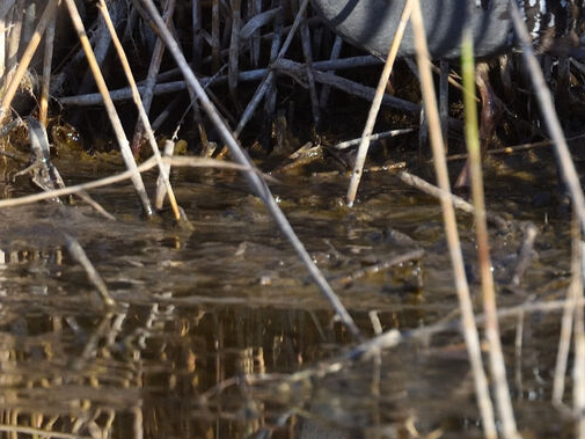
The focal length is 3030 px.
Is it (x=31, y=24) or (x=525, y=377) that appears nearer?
(x=525, y=377)

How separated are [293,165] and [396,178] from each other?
0.40 metres

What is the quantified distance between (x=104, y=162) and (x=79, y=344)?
111 inches

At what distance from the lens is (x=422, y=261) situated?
7200 mm

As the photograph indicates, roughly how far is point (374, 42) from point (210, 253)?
3.67 ft

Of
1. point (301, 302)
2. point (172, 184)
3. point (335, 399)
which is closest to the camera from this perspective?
point (335, 399)

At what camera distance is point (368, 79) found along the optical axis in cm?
993

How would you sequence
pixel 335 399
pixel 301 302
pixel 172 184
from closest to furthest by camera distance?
pixel 335 399 → pixel 301 302 → pixel 172 184

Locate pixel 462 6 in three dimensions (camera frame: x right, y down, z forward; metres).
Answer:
(0.47, -0.58, 8.28)

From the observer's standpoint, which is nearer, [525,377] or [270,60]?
[525,377]

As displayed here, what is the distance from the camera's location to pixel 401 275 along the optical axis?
23.3ft

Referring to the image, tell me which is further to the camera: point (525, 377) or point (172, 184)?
point (172, 184)

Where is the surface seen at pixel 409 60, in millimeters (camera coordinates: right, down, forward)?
(342, -463, 8844)

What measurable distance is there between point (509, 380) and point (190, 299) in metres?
1.25

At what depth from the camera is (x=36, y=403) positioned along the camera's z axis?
5.82 meters

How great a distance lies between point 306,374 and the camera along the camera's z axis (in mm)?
5704

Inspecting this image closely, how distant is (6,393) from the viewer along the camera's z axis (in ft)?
19.4

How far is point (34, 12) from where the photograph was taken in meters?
8.97

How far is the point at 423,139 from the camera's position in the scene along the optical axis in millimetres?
9185

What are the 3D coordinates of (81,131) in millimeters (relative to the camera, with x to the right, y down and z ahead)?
(-669, -280, 9647)

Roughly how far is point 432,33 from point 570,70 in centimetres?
130

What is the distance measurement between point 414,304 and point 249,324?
369 mm

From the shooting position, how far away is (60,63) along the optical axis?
990cm
